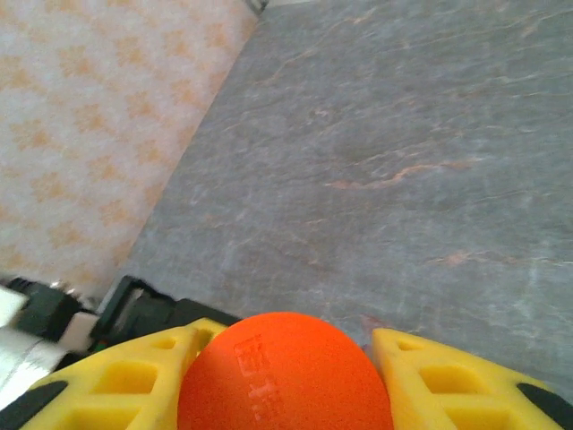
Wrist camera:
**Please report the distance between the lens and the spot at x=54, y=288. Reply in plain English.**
Looks like 122 millimeters.

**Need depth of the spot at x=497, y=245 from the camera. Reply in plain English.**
The camera is 313 millimeters from the spot at x=497, y=245.

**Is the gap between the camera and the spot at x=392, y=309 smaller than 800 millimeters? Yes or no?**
yes

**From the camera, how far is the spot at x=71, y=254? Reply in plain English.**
Approximately 675 millimeters.

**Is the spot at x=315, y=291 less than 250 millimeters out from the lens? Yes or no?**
no

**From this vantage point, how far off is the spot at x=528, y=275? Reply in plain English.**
291 millimeters from the camera.

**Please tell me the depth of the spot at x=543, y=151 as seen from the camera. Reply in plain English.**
The camera is 319 millimeters from the spot at x=543, y=151.

